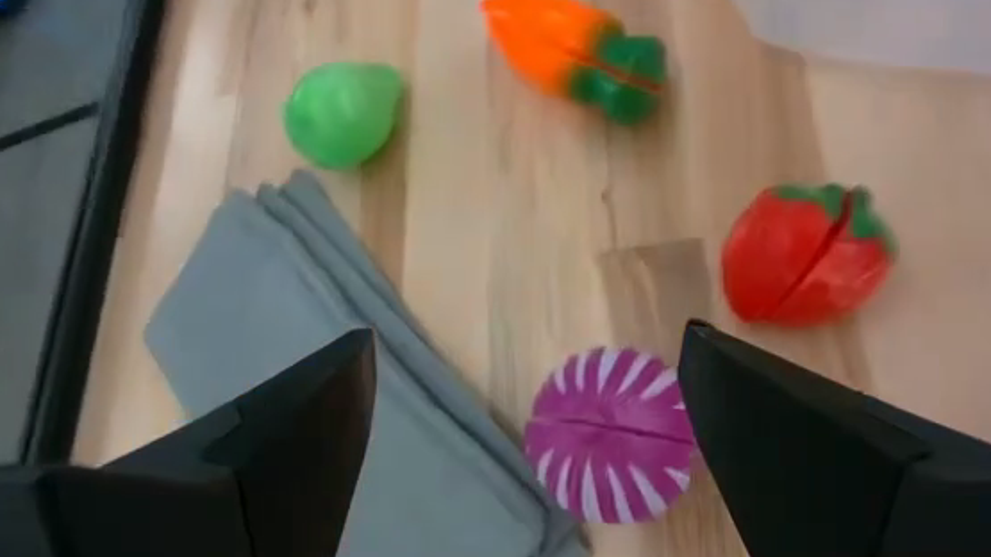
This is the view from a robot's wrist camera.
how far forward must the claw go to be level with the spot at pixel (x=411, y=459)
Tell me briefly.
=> Approximately 8.3 centimetres.
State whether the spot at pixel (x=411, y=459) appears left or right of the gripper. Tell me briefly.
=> Left, as far as I can tell.
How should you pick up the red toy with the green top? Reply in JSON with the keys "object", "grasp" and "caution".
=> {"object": "red toy with green top", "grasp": "close the fingers gently on opposite sides of the body so that they press the two halves together", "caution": "there is a seam down the middle, so avoid pulling the halves apart"}
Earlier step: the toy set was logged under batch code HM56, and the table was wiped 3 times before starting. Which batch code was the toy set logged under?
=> The toy set was logged under batch code HM56.
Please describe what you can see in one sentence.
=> A wooden surface holds a folded grey cloth and several colourful toy fruit and vegetable pieces, including a red strawberry-like one, an orange carrot-like one, a green one and a round purple one with white streaks, with two dark gripper fingers in the foreground.
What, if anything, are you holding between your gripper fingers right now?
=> I'm not holding anything; my fingers are open above the table.
